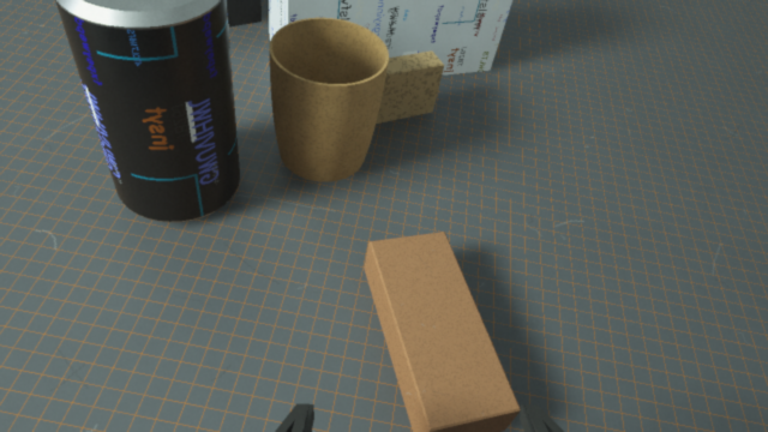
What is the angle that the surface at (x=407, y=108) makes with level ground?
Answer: roughly 90 deg
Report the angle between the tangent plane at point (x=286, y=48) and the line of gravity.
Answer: roughly 1 deg
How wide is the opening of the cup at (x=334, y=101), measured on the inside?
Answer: roughly 6 centimeters
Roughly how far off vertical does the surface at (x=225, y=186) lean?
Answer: roughly 0 deg
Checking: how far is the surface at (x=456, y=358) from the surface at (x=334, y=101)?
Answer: roughly 14 centimeters
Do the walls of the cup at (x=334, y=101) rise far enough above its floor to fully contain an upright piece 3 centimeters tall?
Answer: yes
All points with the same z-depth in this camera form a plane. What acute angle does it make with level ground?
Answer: roughly 42 deg
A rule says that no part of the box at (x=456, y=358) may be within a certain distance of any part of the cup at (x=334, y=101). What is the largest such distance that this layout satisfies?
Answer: roughly 6 centimeters
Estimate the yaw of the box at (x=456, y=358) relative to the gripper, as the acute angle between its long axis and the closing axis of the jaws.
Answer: roughly 74 deg
